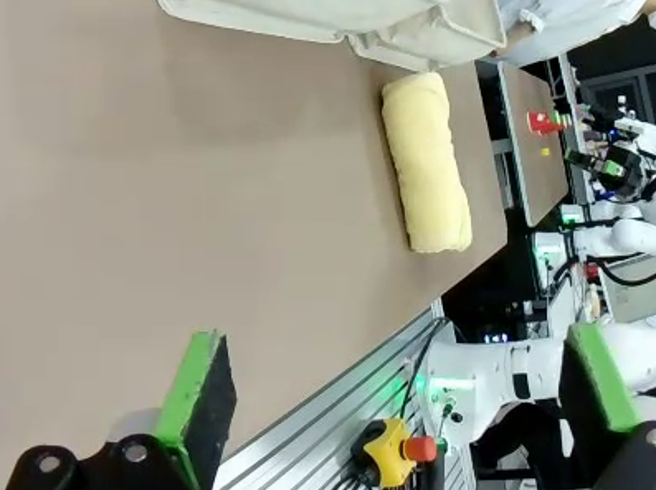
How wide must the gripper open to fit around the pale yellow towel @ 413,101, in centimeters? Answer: about 7.0 cm
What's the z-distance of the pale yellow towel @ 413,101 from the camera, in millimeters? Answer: about 684 mm
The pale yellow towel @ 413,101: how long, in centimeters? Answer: about 20.4 cm
